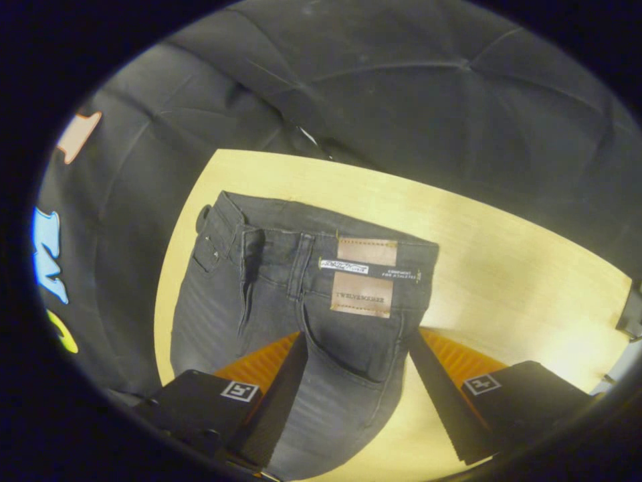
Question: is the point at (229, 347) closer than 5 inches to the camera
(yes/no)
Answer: No

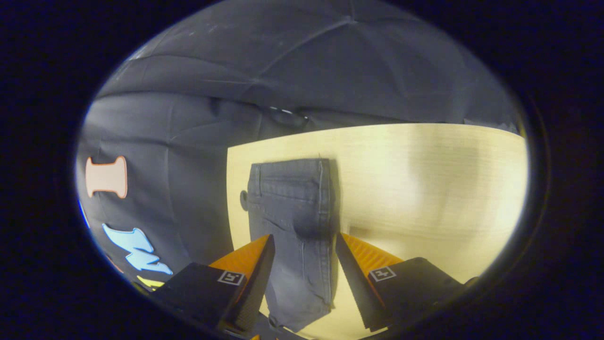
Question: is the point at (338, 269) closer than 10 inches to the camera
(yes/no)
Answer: Yes

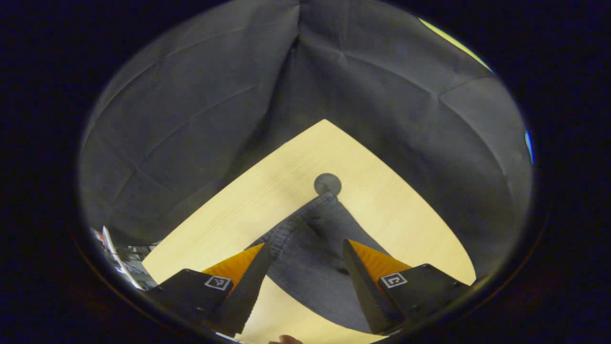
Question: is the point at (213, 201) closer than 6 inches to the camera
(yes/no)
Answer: No

